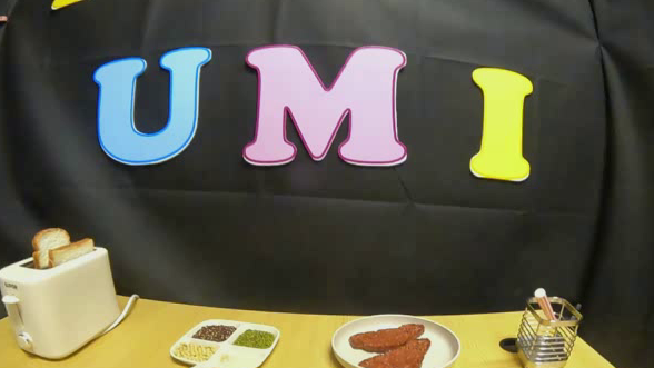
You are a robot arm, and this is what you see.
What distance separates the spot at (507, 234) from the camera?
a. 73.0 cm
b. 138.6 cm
a
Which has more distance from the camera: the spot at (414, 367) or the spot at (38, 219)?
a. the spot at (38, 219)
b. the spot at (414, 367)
a
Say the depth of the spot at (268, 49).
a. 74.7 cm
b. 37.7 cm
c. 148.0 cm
a
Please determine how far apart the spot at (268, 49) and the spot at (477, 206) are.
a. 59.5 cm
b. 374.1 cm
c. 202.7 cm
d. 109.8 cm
a
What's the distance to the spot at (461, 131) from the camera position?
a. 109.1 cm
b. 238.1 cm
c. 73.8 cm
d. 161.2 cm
c
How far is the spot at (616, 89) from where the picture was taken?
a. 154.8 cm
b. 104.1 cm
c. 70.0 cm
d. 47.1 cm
c
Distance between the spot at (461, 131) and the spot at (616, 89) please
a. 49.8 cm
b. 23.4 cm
a
